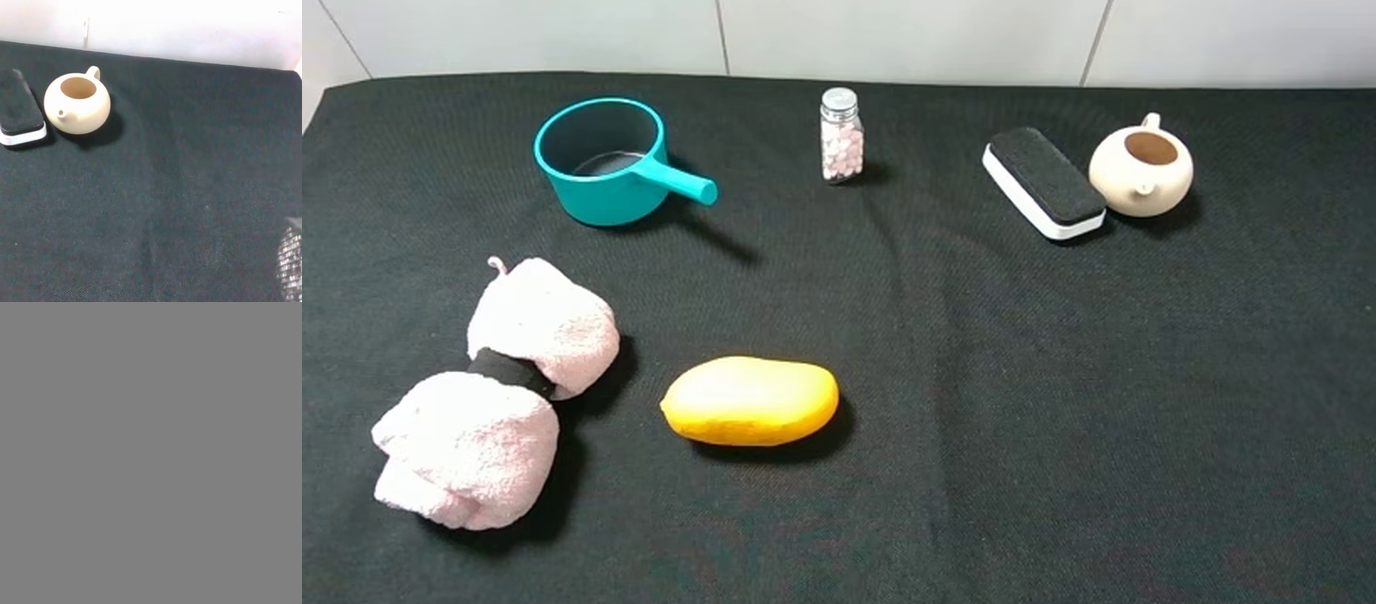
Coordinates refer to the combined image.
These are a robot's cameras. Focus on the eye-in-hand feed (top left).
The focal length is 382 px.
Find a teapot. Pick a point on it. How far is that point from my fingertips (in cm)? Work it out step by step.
Where the fingertips would meet: at (132, 250), depth ≈ 12.0 cm
Teapot: at (77, 103), depth ≈ 46.6 cm
Forward = object depth − fingertip depth = 46.6 − 12.0 = 34.6 cm
Right of the fingertips ≈ -5.3 cm
Down from the fingertips ≈ -8.9 cm
Distance = √(forward² + right² + down²) = √(34.6² + (-5.3)² + (-8.9)²) = 36.1 cm
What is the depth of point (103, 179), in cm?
46.4
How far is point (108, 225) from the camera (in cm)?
42.1
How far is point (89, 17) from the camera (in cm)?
60.3
